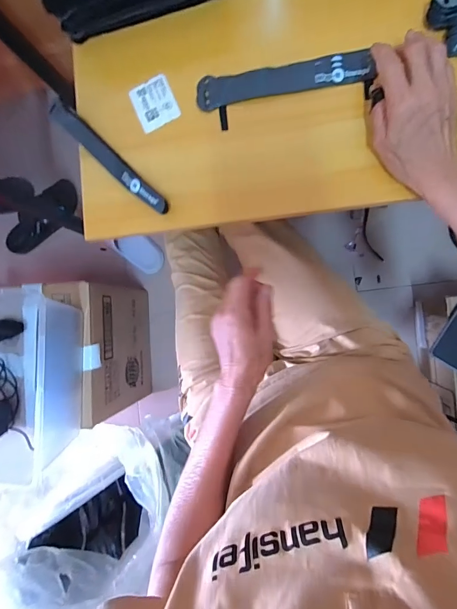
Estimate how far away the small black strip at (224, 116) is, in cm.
39.7
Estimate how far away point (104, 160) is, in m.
0.39
